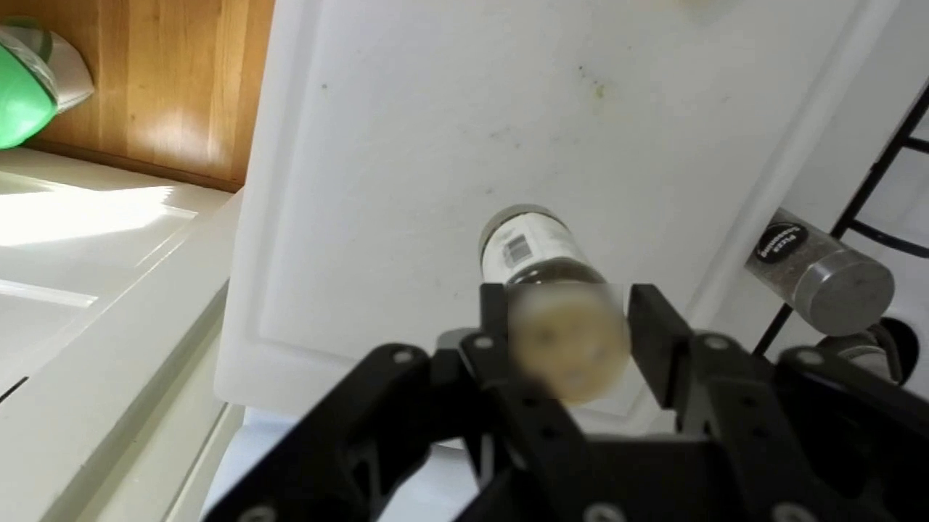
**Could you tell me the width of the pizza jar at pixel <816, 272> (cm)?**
Just about 4.4 cm.

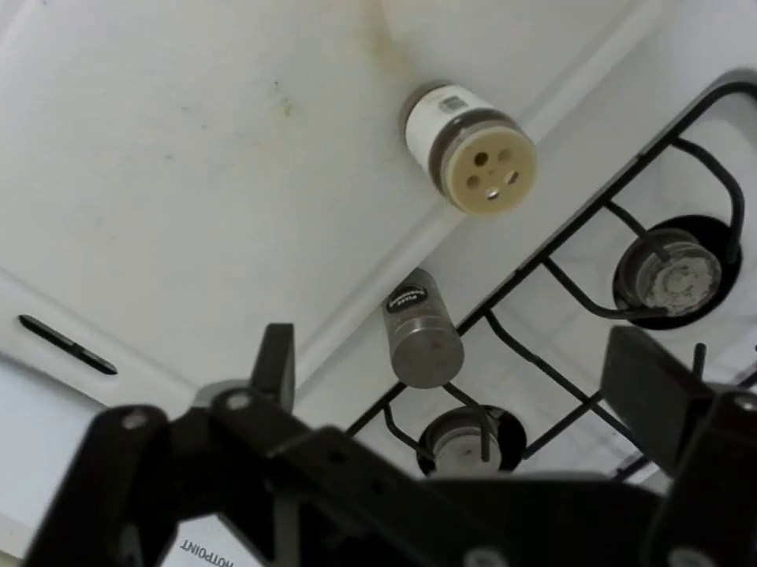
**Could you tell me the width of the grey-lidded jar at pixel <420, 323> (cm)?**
Just about 4.0 cm.

